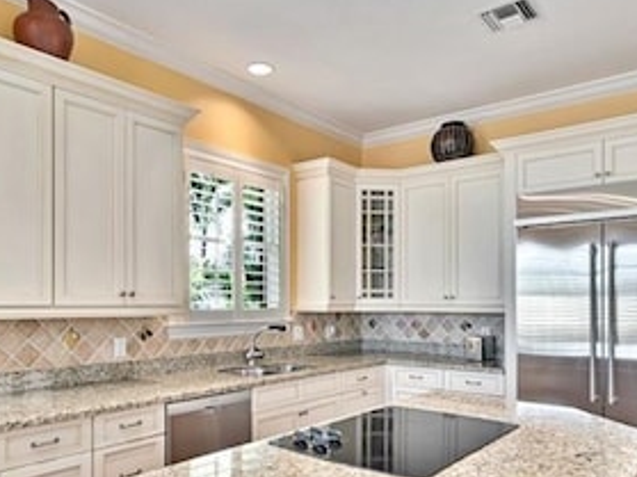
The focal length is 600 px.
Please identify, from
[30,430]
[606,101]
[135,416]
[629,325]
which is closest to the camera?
[30,430]

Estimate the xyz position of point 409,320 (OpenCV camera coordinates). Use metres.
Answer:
(0.78, 0.74, 5.16)

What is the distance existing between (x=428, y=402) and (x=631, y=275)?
1788mm

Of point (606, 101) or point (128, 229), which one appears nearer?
point (128, 229)

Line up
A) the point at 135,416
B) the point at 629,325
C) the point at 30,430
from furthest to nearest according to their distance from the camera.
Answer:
the point at 629,325 → the point at 135,416 → the point at 30,430

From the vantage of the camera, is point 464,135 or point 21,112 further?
point 464,135

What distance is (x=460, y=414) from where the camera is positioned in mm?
2186

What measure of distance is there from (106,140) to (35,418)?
1400 mm

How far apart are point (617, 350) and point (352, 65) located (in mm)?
2368

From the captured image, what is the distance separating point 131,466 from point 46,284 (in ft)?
3.03

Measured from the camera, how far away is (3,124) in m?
2.56

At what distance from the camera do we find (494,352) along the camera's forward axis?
4.64 meters

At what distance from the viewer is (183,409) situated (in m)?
2.91

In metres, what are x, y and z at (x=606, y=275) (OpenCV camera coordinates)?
(1.67, 0.23, 3.54)

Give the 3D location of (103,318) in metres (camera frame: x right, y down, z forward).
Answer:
(-1.16, 0.44, 3.14)

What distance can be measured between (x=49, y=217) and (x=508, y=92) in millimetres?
3270

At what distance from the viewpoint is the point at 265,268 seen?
4.24 metres

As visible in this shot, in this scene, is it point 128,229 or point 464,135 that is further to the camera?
point 464,135

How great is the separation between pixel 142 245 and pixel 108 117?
0.66 metres

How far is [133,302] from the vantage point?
10.0ft

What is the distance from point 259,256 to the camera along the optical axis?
4.21 m

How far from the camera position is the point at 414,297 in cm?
473

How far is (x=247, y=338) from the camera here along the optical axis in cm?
421
